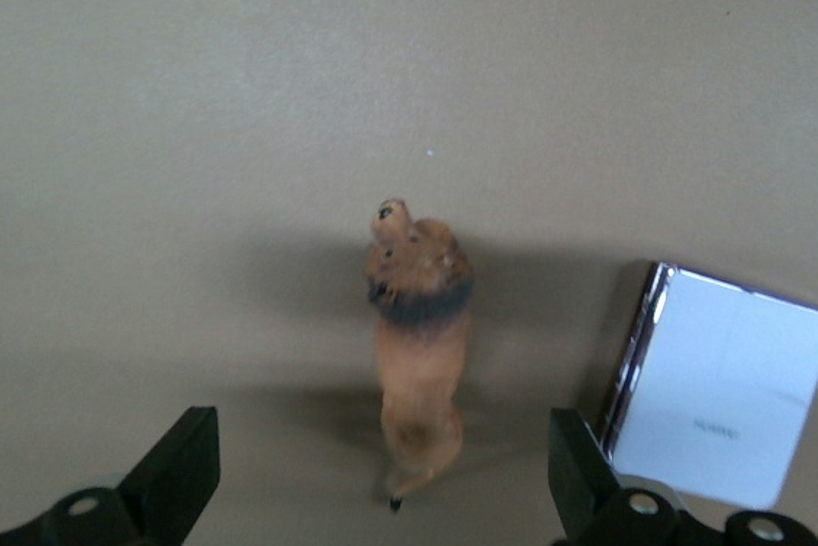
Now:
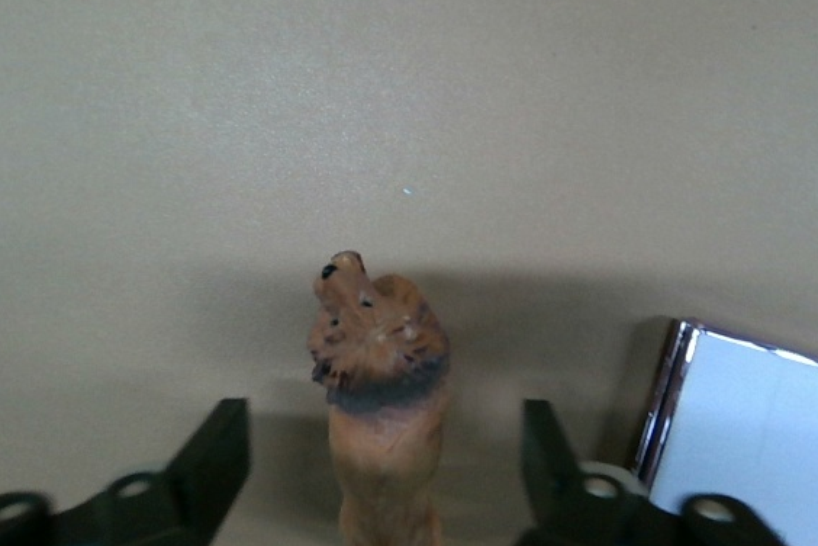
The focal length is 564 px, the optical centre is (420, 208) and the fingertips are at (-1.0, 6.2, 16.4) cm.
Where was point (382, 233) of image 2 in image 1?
[408, 189]
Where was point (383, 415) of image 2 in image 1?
[424, 327]
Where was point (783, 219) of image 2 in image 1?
[747, 178]
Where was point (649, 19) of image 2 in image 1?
[638, 5]
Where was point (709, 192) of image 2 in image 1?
[686, 154]
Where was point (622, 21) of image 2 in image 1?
[616, 6]
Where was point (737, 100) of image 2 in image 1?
[712, 76]
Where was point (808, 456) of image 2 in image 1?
[758, 372]
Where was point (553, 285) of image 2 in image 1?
[553, 233]
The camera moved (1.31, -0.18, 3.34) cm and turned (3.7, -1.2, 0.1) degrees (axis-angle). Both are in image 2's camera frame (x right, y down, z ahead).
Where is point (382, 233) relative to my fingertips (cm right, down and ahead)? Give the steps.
In image 1: (408, 189)
Lens distortion: small
Corrected for the turn = (408, 189) rotated by (-3.7, 1.2, -0.1) degrees = (420, 225)
Shift in x = 420 − 382 = 38 px
Pixels from centre = 420 − 420 = 0 px
Depth = (focal length × move right − pixels from centre × move ahead) / shift = (564 × 1.31 − 0 × 3.34) / 38 = (738.84 − 0) / 38 = 738.84 / 38 = 19.4 cm
Right of the camera = (x − centre x) × depth / focal length = (382 − 420) × 19.4 / 564 = -1.3 cm
Down from the camera = (y − centre y) × depth / focal length = (233 − 208) × 19.4 / 564 = 0.9 cm
From the fingertips = (right, down, depth) − fingertips = (-1.3, 0.9, 19.4) − (-1.0, 6.2, 16.4) = (-0.3, -5.3, 3.0) cm
Is that point where the fingertips would close? no
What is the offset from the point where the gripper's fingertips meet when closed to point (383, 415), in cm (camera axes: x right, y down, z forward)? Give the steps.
In image 1: (424, 327)
Lens distortion: small
Corrected for the turn = (424, 327) rotated by (-3.7, 1.2, -0.1) degrees = (436, 366)
Shift in x = 436 − 383 = 53 px
Pixels from centre = 436 − 420 = 16 px
Depth = (focal length × move right − pixels from centre × move ahead) / shift = (564 × 1.31 − 16 × 3.34) / 53 = (738.84 − 53.44) / 53 = 685.4 / 53 = 12.9 cm
Right of the camera = (x − centre x) × depth / focal length = (383 − 420) × 12.9 / 564 = -0.8 cm
Down from the camera = (y − centre y) × depth / focal length = (415 − 208) × 12.9 / 564 = 4.7 cm
From the fingertips = (right, down, depth) − fingertips = (-0.8, 4.7, 12.9) − (-1.0, 6.2, 16.4) = (0.2, -1.5, -3.5) cm
Is that point where the fingertips would close? maybe
